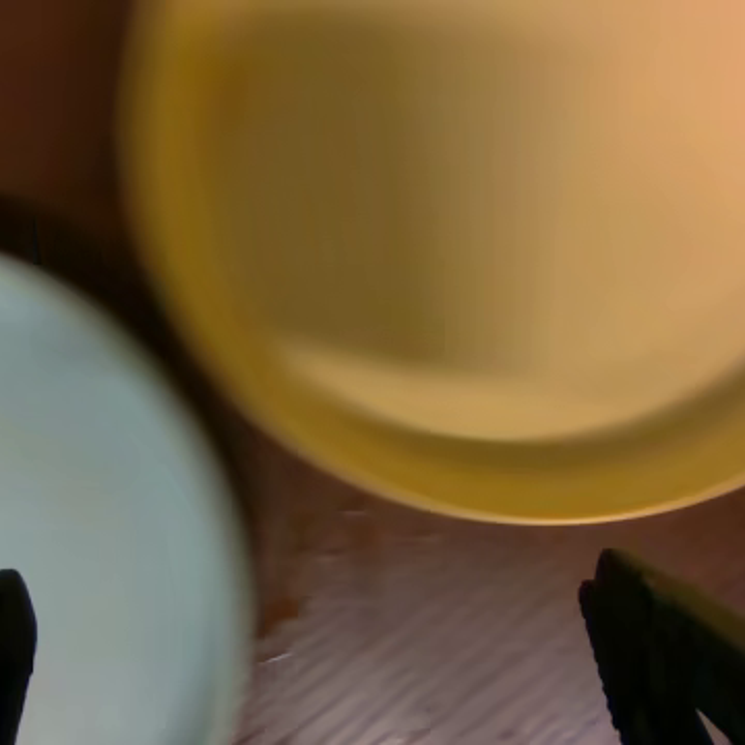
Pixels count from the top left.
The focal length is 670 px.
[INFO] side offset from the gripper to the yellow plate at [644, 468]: right: 8.4 centimetres
